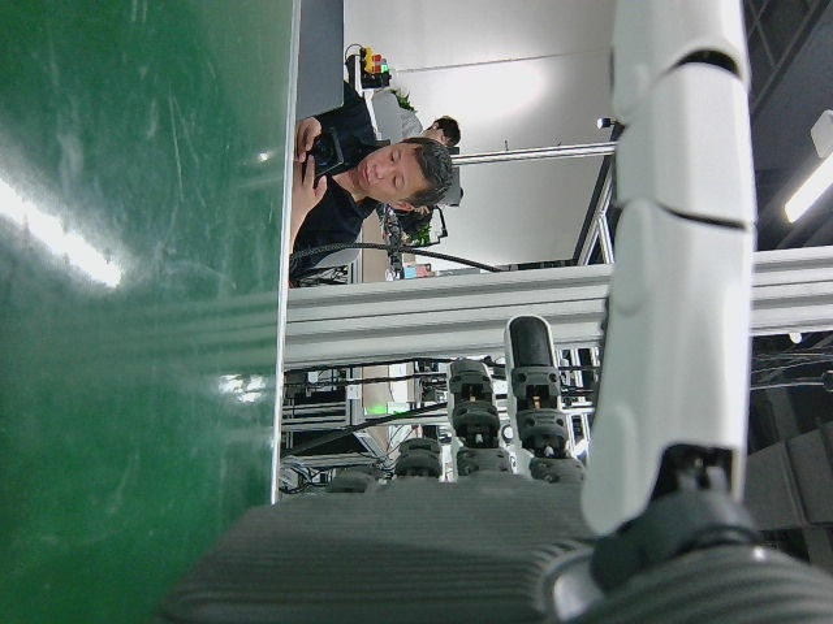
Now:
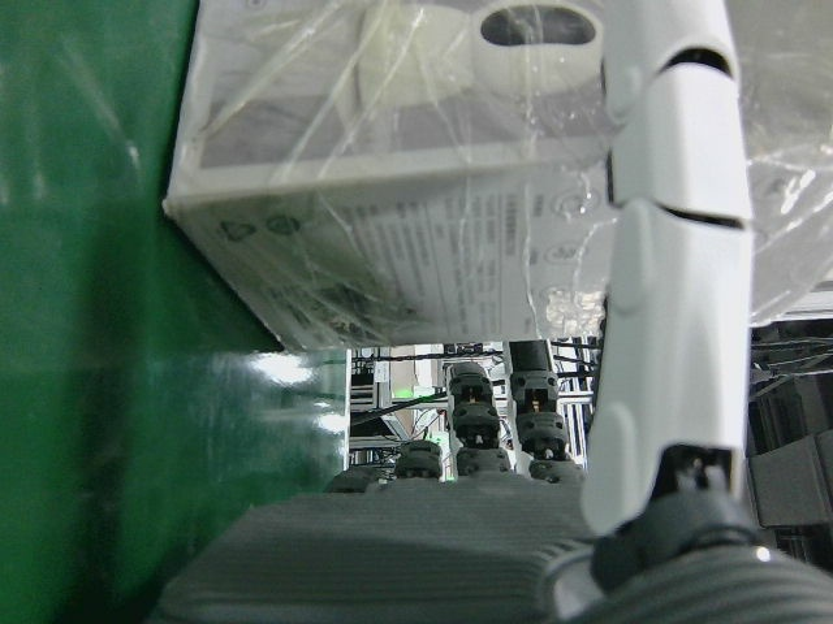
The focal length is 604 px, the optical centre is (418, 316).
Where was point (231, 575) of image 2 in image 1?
on the gripper
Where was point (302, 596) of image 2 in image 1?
on the gripper
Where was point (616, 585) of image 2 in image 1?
on the gripper
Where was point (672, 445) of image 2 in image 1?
on the gripper
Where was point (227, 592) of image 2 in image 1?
on the gripper
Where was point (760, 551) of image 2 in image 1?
on the gripper
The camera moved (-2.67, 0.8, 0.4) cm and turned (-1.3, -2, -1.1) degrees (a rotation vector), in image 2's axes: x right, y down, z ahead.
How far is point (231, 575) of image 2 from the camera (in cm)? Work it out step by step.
In image 1: it moves with the camera, so can't triangulate
Depth by eye ≈ 8.2 cm
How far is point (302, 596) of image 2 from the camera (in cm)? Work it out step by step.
In image 1: it moves with the camera, so can't triangulate
Depth by eye ≈ 7.7 cm
